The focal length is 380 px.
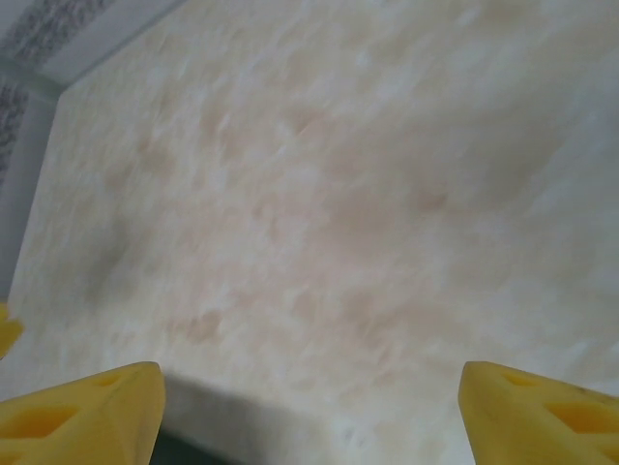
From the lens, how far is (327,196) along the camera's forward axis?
0.945ft

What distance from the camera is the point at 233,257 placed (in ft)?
1.091

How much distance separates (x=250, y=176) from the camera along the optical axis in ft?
1.130

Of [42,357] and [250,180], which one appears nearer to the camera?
[250,180]

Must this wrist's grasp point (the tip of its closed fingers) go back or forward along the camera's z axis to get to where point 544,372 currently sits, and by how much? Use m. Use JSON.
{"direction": "forward", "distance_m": 0.090}

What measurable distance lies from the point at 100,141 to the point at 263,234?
1.303ft

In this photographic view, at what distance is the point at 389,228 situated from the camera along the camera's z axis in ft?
0.824

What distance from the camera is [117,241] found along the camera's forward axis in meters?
0.461

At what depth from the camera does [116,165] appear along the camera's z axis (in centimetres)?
51.4

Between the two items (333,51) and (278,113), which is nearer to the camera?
(333,51)

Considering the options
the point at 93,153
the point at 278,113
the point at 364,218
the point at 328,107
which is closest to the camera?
the point at 364,218

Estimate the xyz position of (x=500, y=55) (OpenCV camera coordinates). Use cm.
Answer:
(11.9, -11.3, 23.5)

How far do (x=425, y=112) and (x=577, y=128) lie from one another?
8.9 centimetres

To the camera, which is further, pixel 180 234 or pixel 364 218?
pixel 180 234

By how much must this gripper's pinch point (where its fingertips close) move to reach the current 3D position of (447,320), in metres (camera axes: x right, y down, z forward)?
(0.078, 0.012, 0.123)

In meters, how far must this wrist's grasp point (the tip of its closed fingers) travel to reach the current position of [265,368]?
0.203

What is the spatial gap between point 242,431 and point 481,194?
0.769 ft

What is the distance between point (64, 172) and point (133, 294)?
34.3 centimetres

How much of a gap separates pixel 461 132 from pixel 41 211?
689mm

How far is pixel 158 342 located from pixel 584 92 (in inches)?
15.03

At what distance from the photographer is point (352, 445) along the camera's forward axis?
0.756ft

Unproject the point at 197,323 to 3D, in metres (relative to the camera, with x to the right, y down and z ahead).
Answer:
(-0.100, 0.077, 0.339)

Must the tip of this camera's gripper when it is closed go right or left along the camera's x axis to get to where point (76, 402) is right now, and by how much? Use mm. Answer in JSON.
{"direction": "left", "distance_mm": 45}

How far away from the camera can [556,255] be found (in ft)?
0.630

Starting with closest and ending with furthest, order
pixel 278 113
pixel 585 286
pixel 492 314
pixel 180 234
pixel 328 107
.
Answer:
pixel 585 286, pixel 492 314, pixel 328 107, pixel 278 113, pixel 180 234

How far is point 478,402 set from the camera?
3.32 inches

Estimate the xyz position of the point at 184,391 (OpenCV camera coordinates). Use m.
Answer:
(-0.109, 0.135, 0.329)
